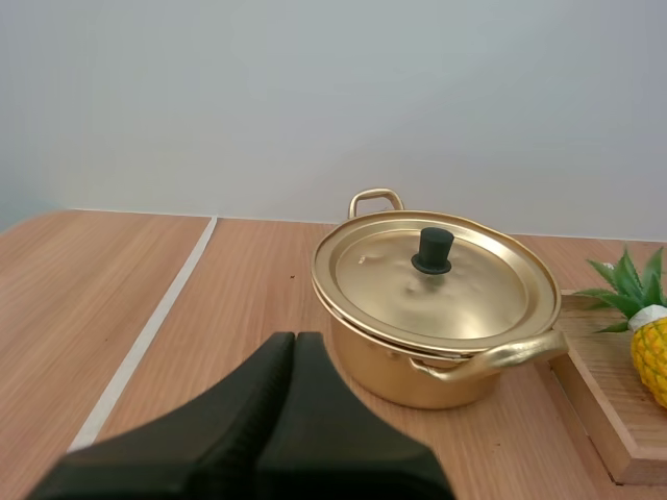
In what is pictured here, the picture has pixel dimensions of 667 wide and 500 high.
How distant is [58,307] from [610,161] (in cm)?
56.7

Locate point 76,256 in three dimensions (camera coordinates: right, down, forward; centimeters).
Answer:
(-26.5, 0.8, 40.2)

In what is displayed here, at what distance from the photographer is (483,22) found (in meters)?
0.379

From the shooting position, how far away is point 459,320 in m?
0.241

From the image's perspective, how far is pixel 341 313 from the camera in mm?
241

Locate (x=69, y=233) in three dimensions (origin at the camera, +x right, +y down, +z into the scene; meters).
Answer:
(-0.297, -0.017, 0.439)

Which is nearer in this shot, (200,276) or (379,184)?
(200,276)

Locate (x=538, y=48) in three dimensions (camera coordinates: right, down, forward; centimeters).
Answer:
(19.1, -19.5, 38.9)

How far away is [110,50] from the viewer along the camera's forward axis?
397mm

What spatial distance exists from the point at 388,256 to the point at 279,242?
186mm

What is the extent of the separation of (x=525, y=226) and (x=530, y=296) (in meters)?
0.249

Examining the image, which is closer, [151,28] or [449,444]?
[449,444]

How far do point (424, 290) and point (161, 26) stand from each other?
35.3 cm

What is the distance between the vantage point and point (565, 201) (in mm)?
473

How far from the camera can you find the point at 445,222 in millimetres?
345

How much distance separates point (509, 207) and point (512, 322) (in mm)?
270

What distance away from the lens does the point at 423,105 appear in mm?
420

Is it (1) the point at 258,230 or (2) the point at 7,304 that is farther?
(1) the point at 258,230

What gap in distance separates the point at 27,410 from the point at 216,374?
4.50 inches

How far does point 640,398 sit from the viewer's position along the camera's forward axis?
0.902 ft

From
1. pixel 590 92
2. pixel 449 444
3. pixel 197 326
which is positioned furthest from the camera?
pixel 590 92

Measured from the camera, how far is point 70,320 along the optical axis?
0.325 m

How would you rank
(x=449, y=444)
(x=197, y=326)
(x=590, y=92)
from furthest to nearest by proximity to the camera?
1. (x=590, y=92)
2. (x=197, y=326)
3. (x=449, y=444)
